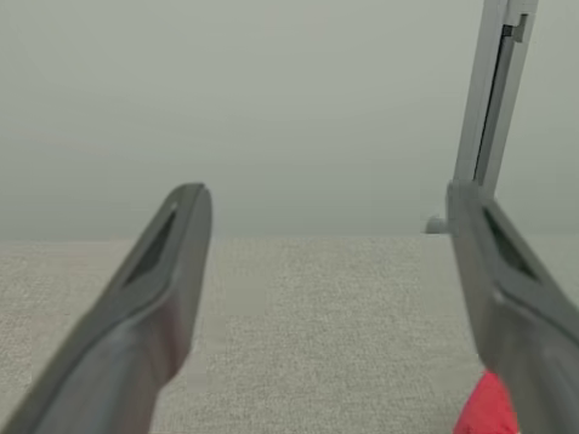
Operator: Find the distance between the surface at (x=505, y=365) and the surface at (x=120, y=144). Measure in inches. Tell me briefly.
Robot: Around 25.8 inches, point to point.
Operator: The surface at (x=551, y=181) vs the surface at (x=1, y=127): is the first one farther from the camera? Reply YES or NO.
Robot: YES
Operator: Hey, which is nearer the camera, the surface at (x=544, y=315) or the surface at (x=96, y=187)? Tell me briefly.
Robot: The surface at (x=544, y=315) is in front.
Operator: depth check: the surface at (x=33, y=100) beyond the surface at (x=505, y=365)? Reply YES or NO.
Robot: YES
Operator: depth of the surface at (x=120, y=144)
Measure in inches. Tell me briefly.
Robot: I'd estimate 27.1 inches.
